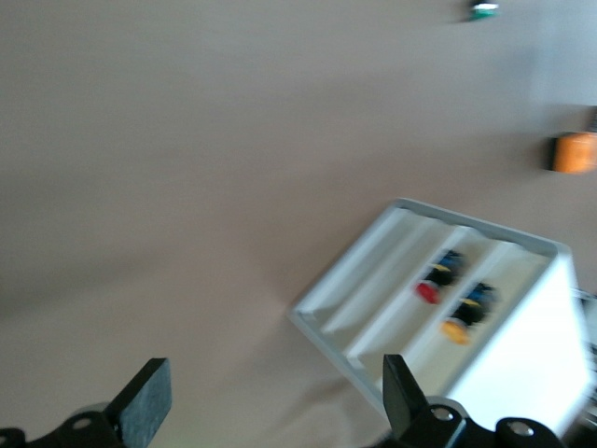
Query: the depth at the point seen at [522, 355]?
Result: Approx. 45.0cm.
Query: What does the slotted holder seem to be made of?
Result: It looks like pale, smooth plastic, though the blur makes it hard to be certain.
Query: the depth at the spot at [350, 87]?
Result: Approx. 54.3cm.
Query: The spot at [331, 348] closer than 20cm to the lens? Return a boolean.
Result: False
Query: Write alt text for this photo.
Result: Blurry view past two black gripper fingers of a pale slotted tray holding two small dark items with colored ends.
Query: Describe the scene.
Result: A pale, slotted tray or rack sits at an angle on a plain brownish-grey surface, holding two small dark items with red and yellow-orange ends. Two black gripper fingers reach in from the bottom edge. A few other objects, including an orange and black one, are partly visible at the right and top, and the picture is blurry.
